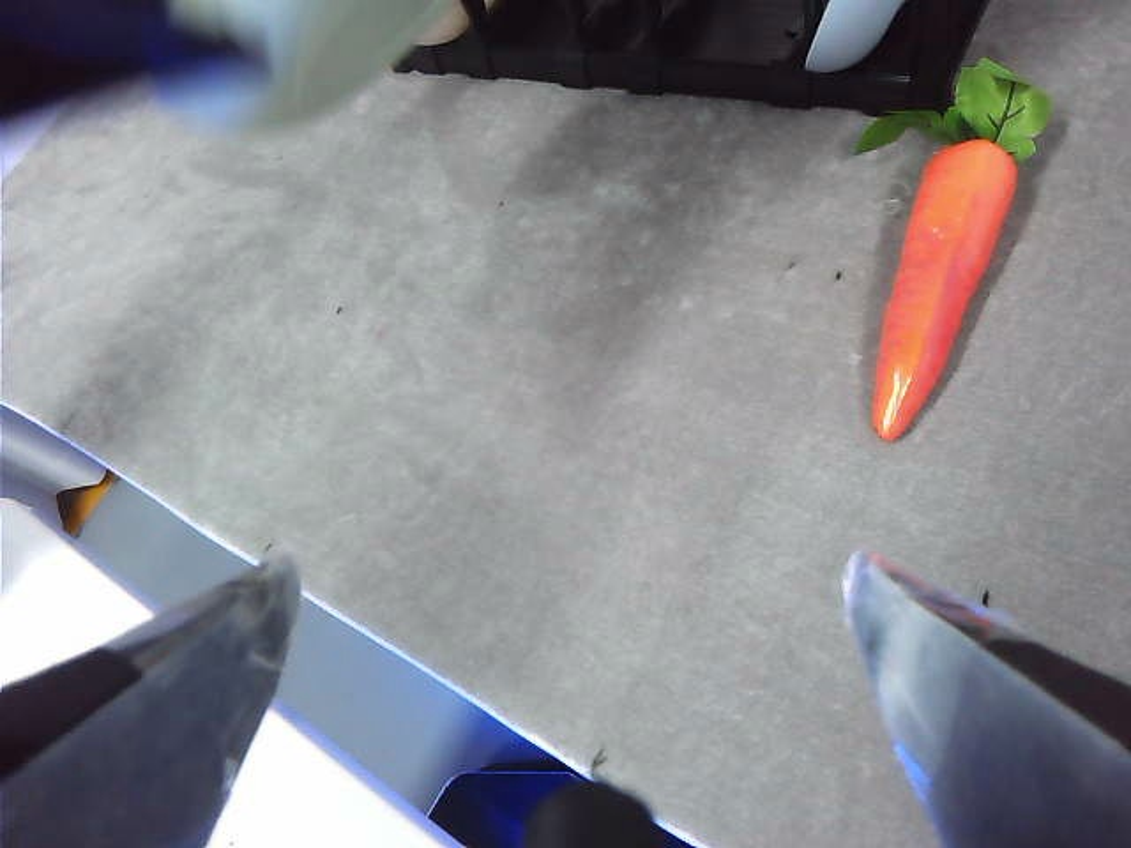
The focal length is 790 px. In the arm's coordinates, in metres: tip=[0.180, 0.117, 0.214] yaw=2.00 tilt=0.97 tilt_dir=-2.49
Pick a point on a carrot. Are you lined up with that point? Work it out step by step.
Carrot: at (967, 184)
Spot straight below the gripper: (744, 773)
Gap right in the image ≈ 0.125 m
Gap up in the image ≈ 0.221 m
Image right, in the arm's axes = (cos(yaw), sin(yaw)) = (cos(2.00), sin(2.00)) = (-0.416, 0.909)
Image up, in the arm's axes = (-sin(yaw), cos(yaw)) = (-0.909, -0.416)
Move = gap right × image right + gap up × image up = 0.125 × (-0.416, 0.909) + 0.221 × (-0.909, -0.416) = (-0.253, 0.022) m
Goal = tip + move = (0.180, 0.117) + (-0.253, 0.022) = (-0.073, 0.139) m
Length of the move = √((-0.253)² + 0.022²) = 0.254 m
Lined up (within 0.02 m)? 0.254 ≥ 0.02, so no
